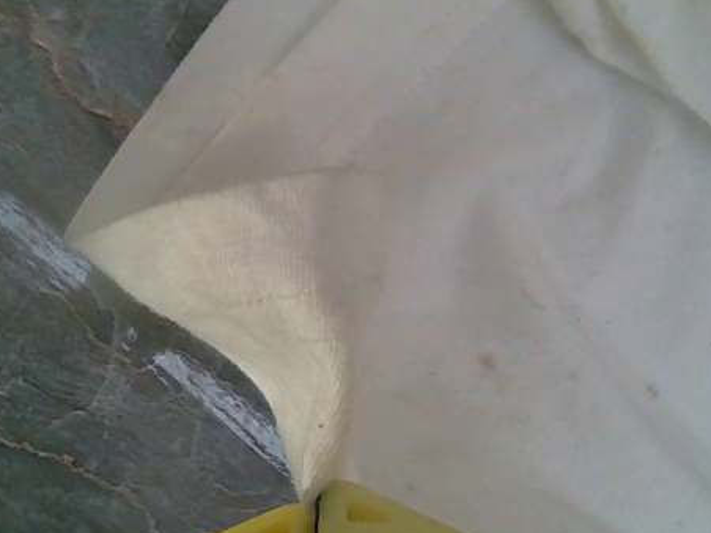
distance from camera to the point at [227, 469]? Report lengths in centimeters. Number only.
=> 13.7
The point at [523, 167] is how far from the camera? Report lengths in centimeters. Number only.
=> 12.7
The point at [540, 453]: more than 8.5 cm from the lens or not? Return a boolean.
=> True
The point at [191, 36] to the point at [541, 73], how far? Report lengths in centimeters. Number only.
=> 6.6
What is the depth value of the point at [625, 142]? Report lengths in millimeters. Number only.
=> 129
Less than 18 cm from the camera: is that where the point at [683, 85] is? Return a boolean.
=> True
